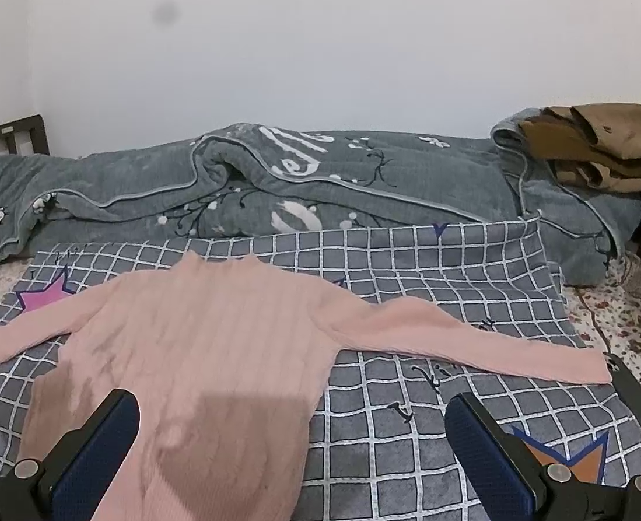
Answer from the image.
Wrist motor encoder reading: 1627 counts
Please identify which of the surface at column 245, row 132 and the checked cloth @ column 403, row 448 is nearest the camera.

The checked cloth @ column 403, row 448.

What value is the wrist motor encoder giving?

1627 counts

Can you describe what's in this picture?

A pink long-sleeved top lies spread out on a grey and white checked cloth with stars on it, with a bunched-up grey blanket and some folded brown fabric behind it and two dark gripper fingers in the foreground.

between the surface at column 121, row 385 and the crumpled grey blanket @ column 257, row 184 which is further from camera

The crumpled grey blanket @ column 257, row 184.

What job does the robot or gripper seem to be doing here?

Probably folding a piece of clothing.

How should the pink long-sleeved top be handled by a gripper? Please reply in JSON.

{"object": "pink long-sleeved top", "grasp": "pinch a sleeve or the hem between the fingers", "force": "gentle but firm enough not to slip", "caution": "avoid catching the fabric underneath or stretching the knit"}

